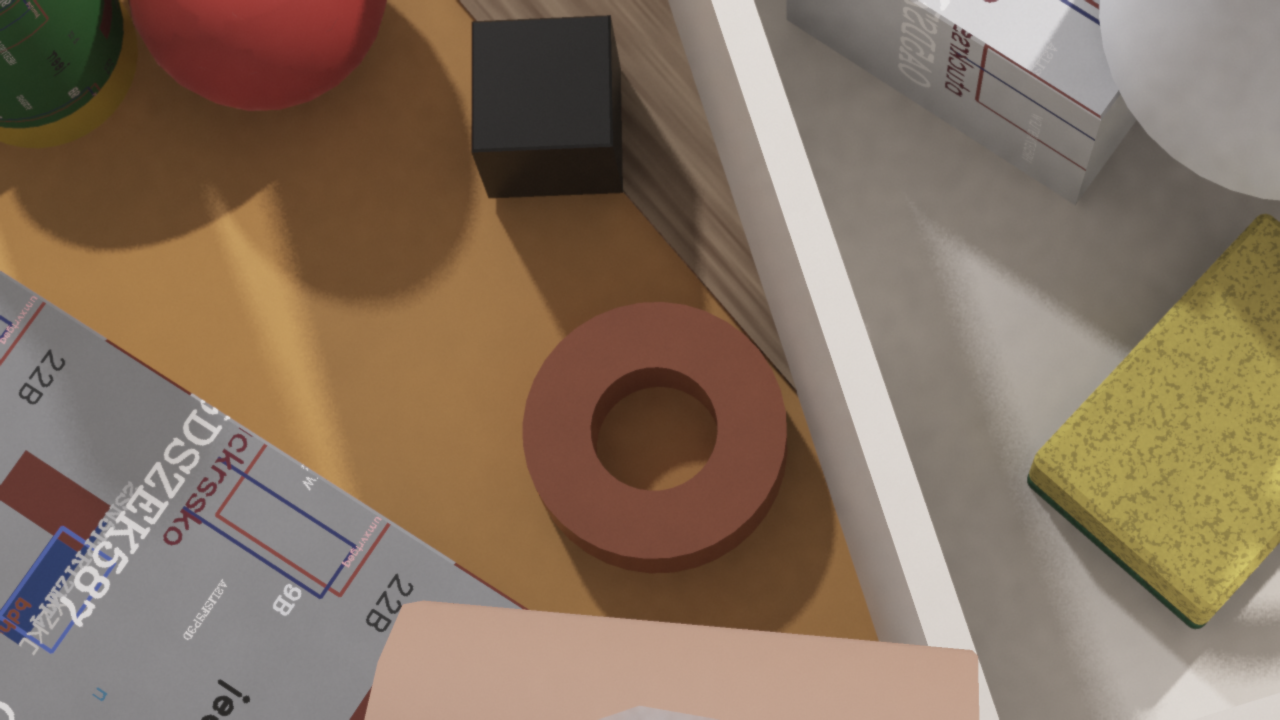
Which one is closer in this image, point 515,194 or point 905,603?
point 905,603

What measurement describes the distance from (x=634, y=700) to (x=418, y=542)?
0.632 feet

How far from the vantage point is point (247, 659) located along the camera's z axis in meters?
0.572

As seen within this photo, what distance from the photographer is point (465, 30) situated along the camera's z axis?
675 mm

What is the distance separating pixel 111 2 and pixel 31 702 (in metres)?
0.192

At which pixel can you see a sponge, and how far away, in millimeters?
(1185, 439), 603 millimeters

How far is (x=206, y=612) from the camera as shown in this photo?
1.890ft

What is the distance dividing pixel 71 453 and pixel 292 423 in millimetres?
74

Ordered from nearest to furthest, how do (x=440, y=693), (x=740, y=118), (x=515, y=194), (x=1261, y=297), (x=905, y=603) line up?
(x=440, y=693) < (x=905, y=603) < (x=740, y=118) < (x=1261, y=297) < (x=515, y=194)

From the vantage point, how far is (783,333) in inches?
24.64

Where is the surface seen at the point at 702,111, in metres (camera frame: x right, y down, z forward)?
(0.017, -0.066, 0.662)

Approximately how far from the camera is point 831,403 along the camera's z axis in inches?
21.72

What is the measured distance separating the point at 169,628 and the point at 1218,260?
271mm

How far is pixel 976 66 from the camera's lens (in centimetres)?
60.9

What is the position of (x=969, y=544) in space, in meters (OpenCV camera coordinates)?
(0.083, 0.046, 0.624)

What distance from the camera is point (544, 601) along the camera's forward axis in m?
0.631

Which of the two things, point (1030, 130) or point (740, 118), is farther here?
point (1030, 130)

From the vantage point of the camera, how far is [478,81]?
630 mm
